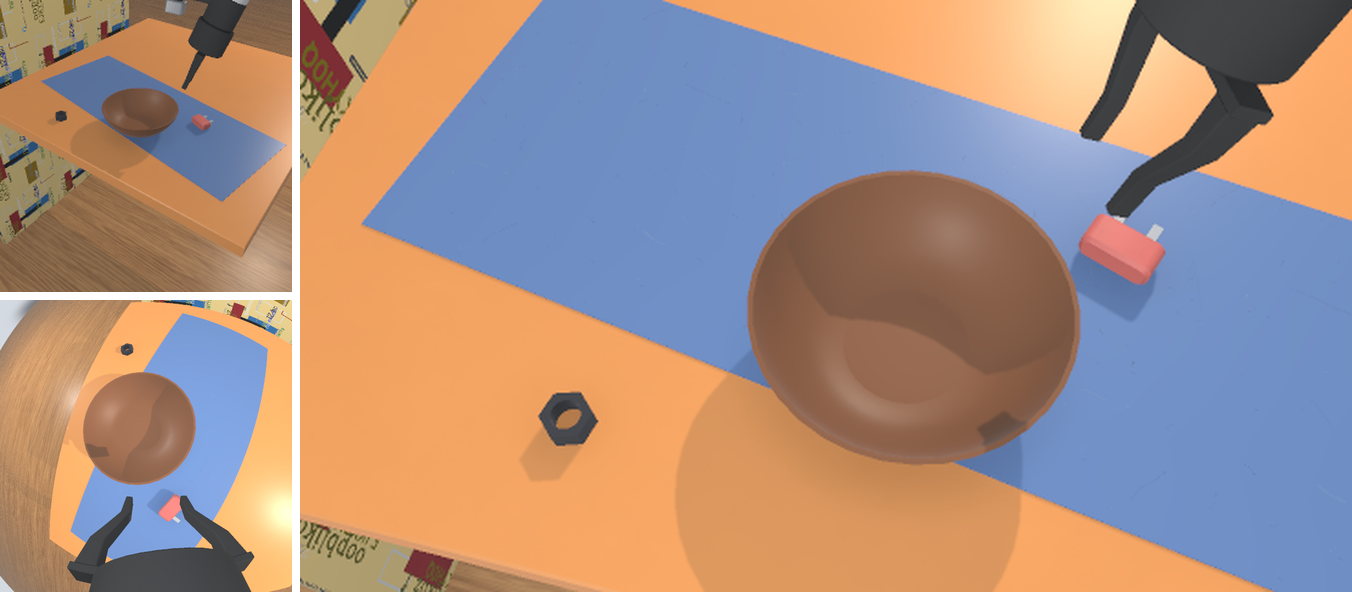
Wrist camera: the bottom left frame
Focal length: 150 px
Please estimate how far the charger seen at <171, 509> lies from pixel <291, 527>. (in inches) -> 12.5
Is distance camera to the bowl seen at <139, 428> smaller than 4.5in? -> No
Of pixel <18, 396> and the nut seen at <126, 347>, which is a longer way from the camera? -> pixel <18, 396>
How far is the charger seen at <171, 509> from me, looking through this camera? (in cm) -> 22.5
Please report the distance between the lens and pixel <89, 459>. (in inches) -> 11.0
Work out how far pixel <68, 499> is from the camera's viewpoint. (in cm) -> 28.1
